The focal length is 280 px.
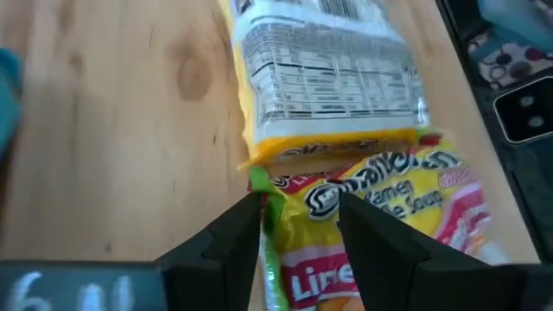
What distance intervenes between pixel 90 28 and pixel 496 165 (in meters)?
0.28

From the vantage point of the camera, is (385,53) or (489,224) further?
(489,224)

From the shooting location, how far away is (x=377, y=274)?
0.08 metres

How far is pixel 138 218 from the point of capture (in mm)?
105

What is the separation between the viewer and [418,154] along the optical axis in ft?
0.46

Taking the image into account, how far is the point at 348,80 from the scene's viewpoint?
0.469 feet

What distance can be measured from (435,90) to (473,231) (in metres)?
0.13

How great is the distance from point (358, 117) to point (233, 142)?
0.06 meters

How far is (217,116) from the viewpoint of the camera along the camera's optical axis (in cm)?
13.4

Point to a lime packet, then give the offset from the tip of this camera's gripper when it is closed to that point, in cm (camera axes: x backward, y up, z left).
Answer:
[411,192], offset (-2.0, 0.3, -5.2)

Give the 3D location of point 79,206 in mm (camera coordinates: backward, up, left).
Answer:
(-98, -17, 71)

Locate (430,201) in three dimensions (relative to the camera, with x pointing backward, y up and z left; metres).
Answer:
(-0.131, -0.021, -0.072)

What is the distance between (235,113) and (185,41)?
0.04 metres

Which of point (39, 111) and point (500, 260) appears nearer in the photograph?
point (39, 111)

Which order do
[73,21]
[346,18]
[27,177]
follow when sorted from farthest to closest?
[346,18] → [73,21] → [27,177]

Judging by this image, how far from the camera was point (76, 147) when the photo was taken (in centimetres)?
10.4

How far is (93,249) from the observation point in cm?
9.6

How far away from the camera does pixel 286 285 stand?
9.5cm
